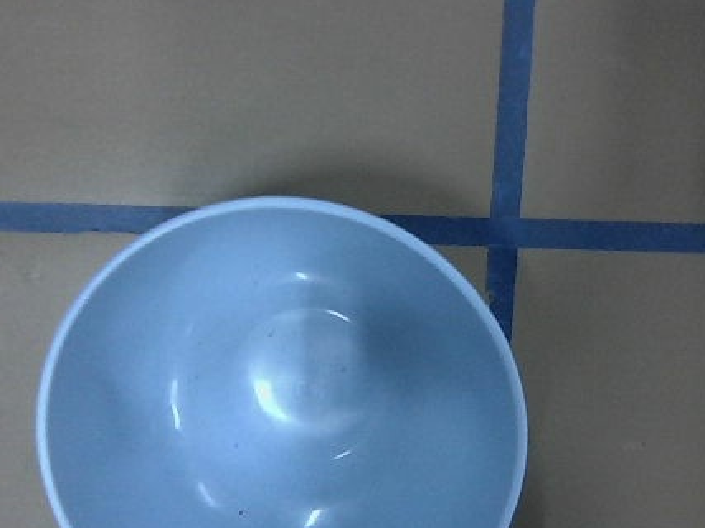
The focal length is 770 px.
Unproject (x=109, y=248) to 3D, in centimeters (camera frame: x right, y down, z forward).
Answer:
(-8.1, -0.5, 26.4)

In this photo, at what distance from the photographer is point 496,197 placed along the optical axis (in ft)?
0.823

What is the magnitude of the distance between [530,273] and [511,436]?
66mm

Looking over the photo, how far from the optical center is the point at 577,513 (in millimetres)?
263

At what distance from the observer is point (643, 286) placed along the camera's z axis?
0.822 feet

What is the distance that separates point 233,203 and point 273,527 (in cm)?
11.8

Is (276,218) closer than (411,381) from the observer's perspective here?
Yes

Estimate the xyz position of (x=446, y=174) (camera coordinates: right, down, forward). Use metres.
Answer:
(0.031, -0.029, 0.251)

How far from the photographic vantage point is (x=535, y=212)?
25.0 cm

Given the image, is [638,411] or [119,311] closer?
[119,311]

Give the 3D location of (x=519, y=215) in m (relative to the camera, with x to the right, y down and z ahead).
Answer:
(0.055, -0.016, 0.251)

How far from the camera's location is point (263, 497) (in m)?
0.262

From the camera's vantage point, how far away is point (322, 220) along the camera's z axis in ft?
0.683

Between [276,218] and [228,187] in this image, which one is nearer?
[276,218]

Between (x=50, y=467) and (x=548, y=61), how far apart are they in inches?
7.54

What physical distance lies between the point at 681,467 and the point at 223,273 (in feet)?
0.556

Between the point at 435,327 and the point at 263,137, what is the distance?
8.5 centimetres

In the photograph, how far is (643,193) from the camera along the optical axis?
0.247 metres

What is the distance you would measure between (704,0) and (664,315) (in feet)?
0.330

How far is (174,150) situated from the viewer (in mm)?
257

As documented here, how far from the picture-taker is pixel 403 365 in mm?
249
